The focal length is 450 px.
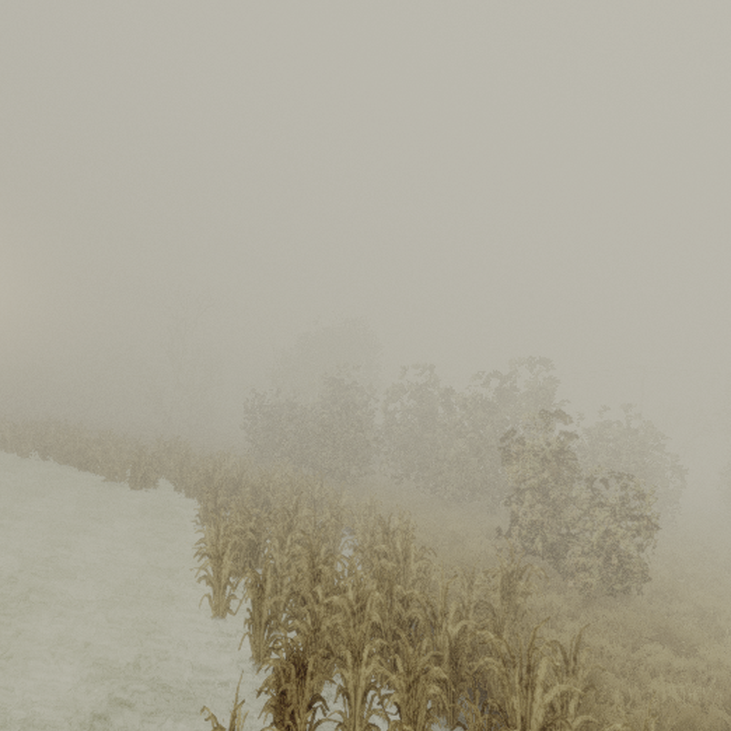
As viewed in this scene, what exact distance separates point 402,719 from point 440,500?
55.0 ft

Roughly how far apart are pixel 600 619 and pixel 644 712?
397 cm

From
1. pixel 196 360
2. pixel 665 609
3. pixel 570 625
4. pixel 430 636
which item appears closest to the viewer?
pixel 430 636

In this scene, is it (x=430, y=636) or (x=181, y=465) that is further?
(x=181, y=465)

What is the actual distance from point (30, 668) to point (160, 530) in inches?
312

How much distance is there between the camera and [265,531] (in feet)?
36.1

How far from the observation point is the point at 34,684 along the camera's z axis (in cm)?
621

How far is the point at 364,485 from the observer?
76.5 ft

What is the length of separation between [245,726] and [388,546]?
11.5 ft

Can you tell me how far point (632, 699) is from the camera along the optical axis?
6.71 metres

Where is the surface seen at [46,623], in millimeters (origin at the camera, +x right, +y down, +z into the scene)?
(-5968, 4872, 7862)

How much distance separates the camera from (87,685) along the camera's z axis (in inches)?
247

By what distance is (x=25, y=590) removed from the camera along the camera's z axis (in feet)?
29.6

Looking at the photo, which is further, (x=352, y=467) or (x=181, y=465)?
(x=352, y=467)

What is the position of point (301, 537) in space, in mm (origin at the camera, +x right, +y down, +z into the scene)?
(-1503, 4016, 10160)

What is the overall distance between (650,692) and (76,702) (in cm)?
818

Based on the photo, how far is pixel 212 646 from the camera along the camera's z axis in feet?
24.9

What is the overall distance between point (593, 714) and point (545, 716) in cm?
132

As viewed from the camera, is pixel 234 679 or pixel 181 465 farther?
pixel 181 465

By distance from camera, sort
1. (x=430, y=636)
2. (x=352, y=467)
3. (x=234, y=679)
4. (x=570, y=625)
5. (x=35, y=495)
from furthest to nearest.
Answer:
(x=352, y=467), (x=35, y=495), (x=570, y=625), (x=234, y=679), (x=430, y=636)

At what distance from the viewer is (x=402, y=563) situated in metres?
8.32

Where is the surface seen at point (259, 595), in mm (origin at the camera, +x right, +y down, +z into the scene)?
(-1649, 3589, 6722)
